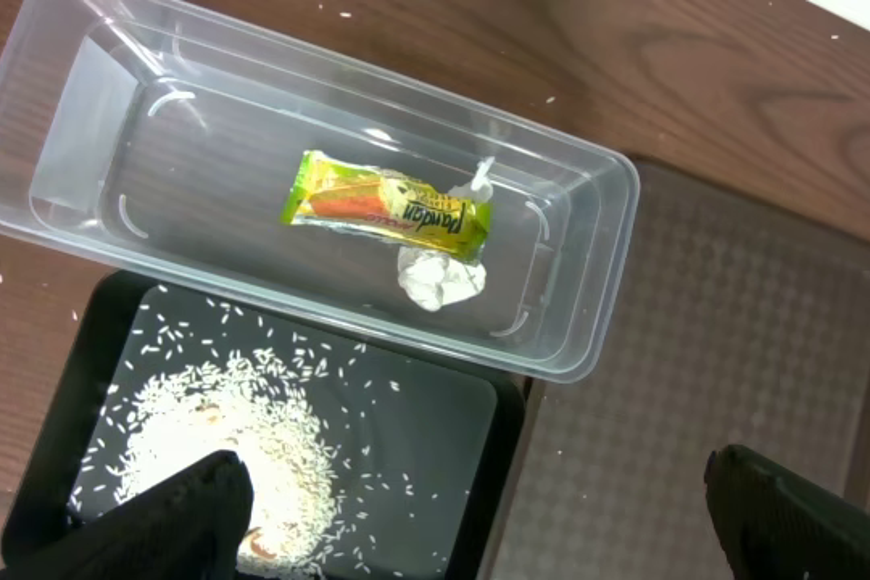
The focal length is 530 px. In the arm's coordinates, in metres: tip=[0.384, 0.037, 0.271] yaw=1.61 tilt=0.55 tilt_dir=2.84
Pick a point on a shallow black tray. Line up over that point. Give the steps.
Shallow black tray: at (458, 405)
Spot straight below the gripper: (392, 363)
Offset right in the image ≈ 0.047 m
Offset up in the image ≈ -0.030 m
Image right, in the arm's axes = (cos(yaw), sin(yaw)) = (cos(1.61), sin(1.61)) = (-0.039, 0.999)
Image up, in the arm's axes = (-sin(yaw), cos(yaw)) = (-0.999, -0.039)
Move = offset right * image right + offset up * image up = 0.047 * (-0.039, 0.999) + (-0.030) * (-0.999, -0.039) = (0.028, 0.048) m
New position = tip + move = (0.384, 0.037) + (0.028, 0.048) = (0.412, 0.085) m
Distance to move = sqrt(0.028^2 + 0.048^2) = 0.056 m
Already lined up (within 0.02 m)? 0.056 >= 0.02, so no
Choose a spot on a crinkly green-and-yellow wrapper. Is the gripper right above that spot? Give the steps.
Crinkly green-and-yellow wrapper: at (350, 198)
Spot straight below the gripper: (392, 363)
Offset right in the image ≈ -0.030 m
Offset up in the image ≈ 0.107 m
Image right, in the arm's axes = (cos(yaw), sin(yaw)) = (cos(1.61), sin(1.61)) = (-0.039, 0.999)
Image up, in the arm's axes = (-sin(yaw), cos(yaw)) = (-0.999, -0.039)
Move = offset right * image right + offset up * image up = -0.030 * (-0.039, 0.999) + 0.107 * (-0.999, -0.039) = (-0.106, -0.034) m
New position = tip + move = (0.384, 0.037) + (-0.106, -0.034) = (0.278, 0.003) m
Distance to move = sqrt((-0.106)^2 + (-0.034)^2) = 0.111 m
Lined up (within 0.02 m)? 0.111 >= 0.02, so no
